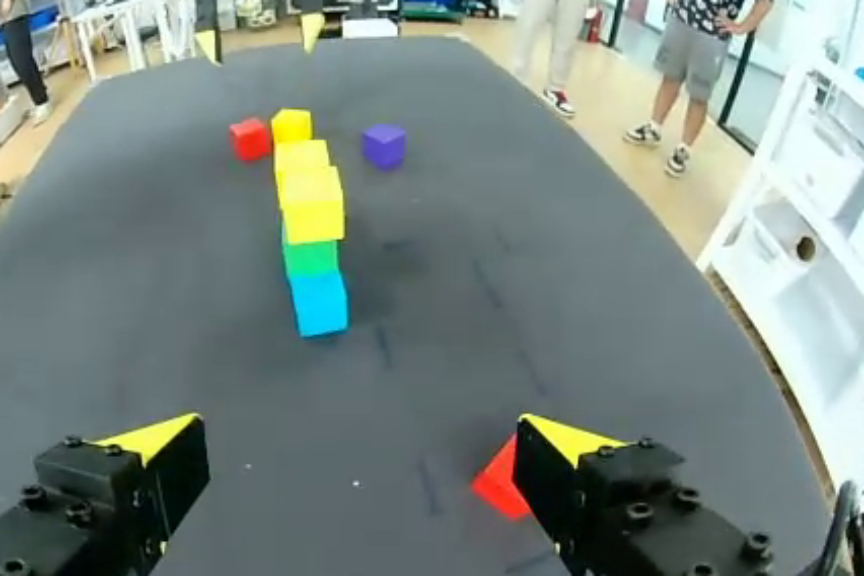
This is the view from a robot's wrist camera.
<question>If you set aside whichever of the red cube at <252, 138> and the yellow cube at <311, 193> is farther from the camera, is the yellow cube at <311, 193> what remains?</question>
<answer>yes</answer>
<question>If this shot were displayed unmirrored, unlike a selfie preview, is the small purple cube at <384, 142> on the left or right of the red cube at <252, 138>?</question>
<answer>right</answer>
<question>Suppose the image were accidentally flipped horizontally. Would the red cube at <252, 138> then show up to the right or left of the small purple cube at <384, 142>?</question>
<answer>right</answer>
